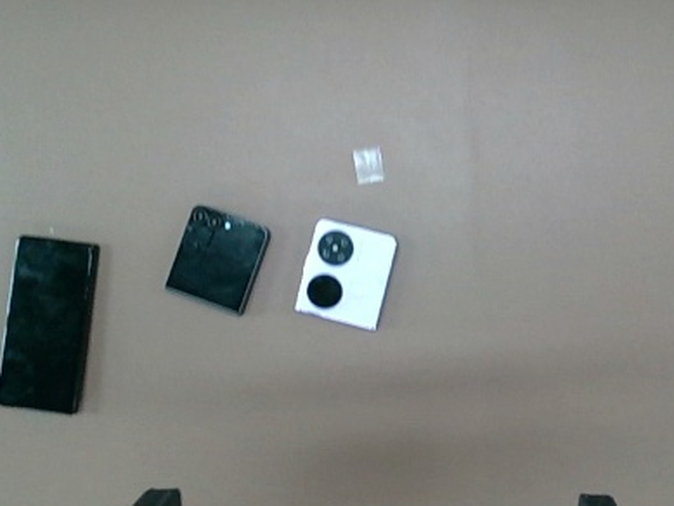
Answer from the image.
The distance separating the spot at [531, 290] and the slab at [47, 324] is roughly 17 inches.
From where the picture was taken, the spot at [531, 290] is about 23 inches away.
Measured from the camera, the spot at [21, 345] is 25 inches away.
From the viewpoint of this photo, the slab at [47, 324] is 25 inches away.
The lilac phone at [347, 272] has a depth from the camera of 24 inches.
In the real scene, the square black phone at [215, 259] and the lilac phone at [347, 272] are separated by 5 inches, point to point.
